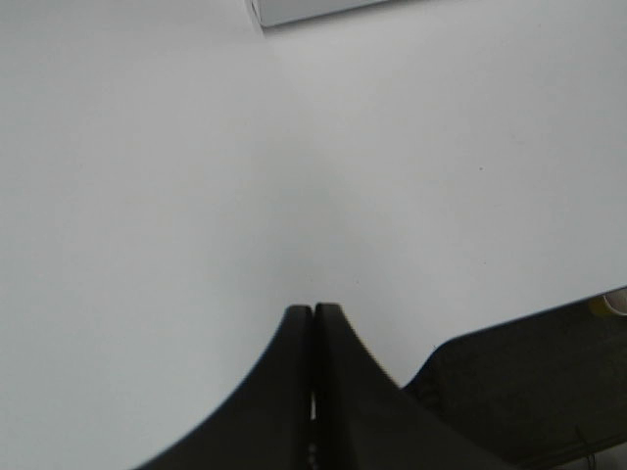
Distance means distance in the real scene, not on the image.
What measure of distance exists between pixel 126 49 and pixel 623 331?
3.830 feet

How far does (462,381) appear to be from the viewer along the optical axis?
1.025 metres

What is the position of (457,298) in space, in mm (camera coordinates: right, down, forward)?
(112, 65, 373)

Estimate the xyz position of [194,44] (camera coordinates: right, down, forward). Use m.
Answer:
(-0.113, -0.163, 0.467)

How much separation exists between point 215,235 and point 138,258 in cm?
6.2

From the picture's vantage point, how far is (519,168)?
0.418 metres

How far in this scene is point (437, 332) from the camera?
0.363 m

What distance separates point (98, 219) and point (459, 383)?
865 millimetres

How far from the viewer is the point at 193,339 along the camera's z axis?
14.18 inches

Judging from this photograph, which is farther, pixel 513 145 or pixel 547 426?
pixel 547 426

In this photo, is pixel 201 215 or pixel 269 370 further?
pixel 201 215

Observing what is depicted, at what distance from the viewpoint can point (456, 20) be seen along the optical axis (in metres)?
0.479

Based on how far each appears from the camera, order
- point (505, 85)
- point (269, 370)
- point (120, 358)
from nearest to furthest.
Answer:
point (269, 370)
point (120, 358)
point (505, 85)

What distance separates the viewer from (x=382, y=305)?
37.1cm

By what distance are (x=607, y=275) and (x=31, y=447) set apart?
0.438 metres

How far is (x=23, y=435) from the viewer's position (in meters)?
0.334

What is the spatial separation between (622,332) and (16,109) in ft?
4.028

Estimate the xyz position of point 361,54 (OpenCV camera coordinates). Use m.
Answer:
(0.047, -0.152, 0.464)

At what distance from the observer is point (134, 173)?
0.414m

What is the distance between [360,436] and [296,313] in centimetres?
4.6

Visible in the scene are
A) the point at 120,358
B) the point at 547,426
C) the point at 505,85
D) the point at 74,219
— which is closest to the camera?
the point at 120,358

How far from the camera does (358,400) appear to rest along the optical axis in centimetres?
7.6
